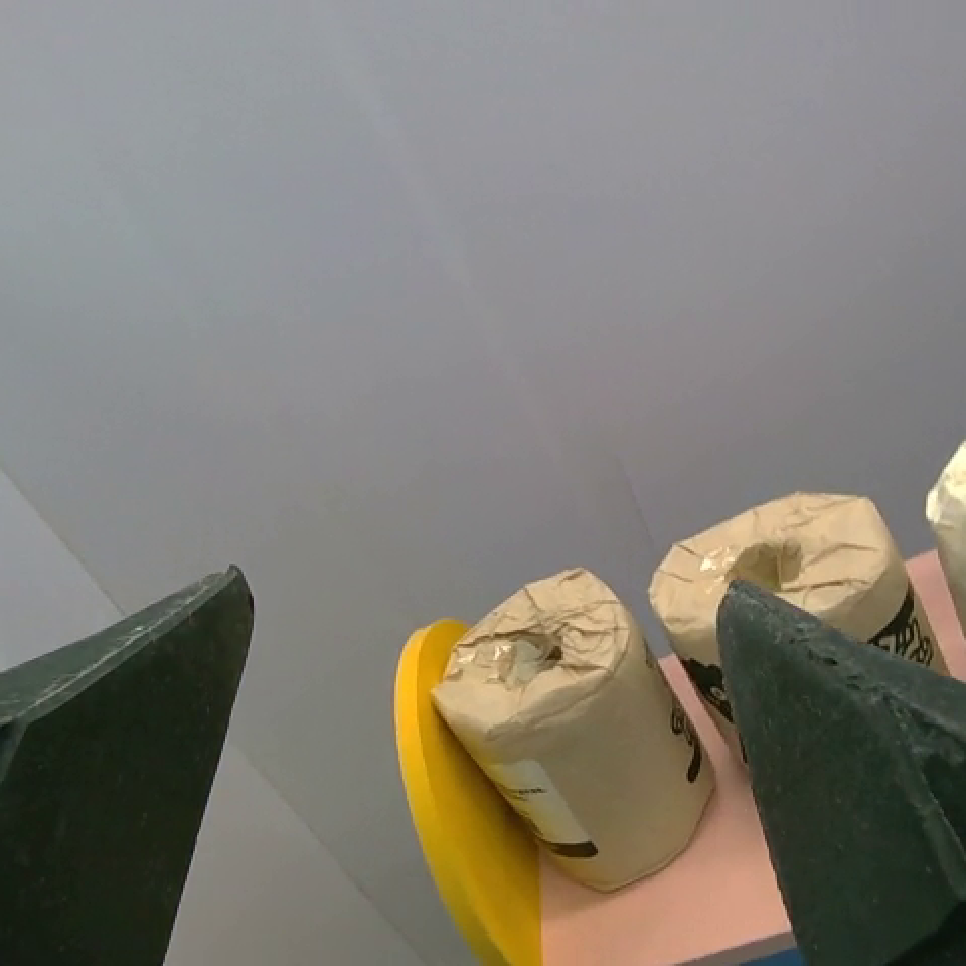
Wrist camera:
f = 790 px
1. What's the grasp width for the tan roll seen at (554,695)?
86 millimeters
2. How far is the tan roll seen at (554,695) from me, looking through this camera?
321 millimeters
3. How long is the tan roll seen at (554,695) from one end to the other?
142 millimeters
